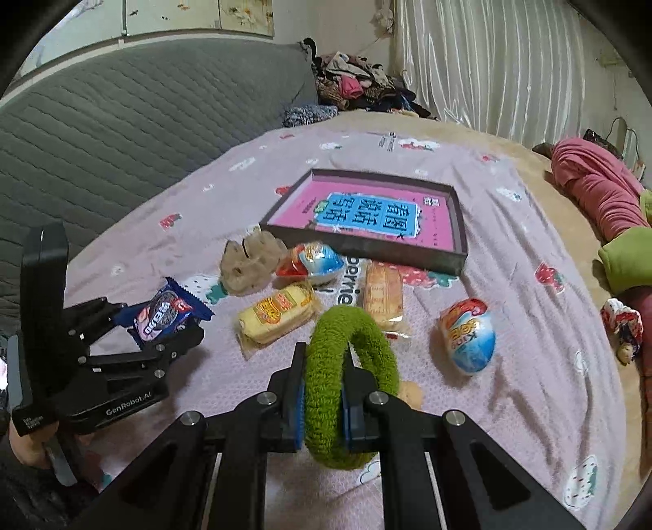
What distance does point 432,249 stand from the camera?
29.7cm

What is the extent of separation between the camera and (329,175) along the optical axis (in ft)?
1.658

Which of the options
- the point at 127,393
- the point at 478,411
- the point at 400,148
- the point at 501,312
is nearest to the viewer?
the point at 127,393

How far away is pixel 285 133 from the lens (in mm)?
862

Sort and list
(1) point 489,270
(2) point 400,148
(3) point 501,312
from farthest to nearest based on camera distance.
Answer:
(2) point 400,148 > (1) point 489,270 > (3) point 501,312

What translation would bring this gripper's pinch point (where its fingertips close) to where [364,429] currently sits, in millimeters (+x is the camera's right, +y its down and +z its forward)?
(11, 6, -65)

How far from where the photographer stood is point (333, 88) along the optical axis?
4.578 ft

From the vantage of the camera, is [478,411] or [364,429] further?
[478,411]

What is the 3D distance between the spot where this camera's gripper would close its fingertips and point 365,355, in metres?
0.021

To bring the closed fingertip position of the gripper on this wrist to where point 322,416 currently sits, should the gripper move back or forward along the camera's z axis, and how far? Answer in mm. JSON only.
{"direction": "back", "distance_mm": 51}

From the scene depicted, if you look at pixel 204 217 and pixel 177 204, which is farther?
pixel 177 204

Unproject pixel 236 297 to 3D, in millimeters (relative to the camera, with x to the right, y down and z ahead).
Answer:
(-104, 15, 291)

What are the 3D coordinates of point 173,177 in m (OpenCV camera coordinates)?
(-0.491, -0.353, 0.658)

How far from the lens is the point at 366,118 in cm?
115.6

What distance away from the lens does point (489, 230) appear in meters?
0.363

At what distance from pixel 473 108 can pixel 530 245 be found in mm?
2371

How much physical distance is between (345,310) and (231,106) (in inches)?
43.29

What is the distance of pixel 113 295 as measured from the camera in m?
0.303

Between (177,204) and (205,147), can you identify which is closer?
(177,204)

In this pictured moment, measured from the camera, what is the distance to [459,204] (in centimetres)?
37.7

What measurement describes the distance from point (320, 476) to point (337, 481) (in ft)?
0.044

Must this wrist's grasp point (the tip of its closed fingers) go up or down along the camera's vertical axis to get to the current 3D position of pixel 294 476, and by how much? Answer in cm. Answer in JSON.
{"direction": "down", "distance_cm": 10.9}

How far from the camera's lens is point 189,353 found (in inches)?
9.22

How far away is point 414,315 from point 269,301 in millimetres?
153

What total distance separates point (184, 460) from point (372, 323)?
4.12 inches

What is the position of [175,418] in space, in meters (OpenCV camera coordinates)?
(-0.140, 0.126, 0.183)

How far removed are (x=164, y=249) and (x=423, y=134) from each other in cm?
105.3
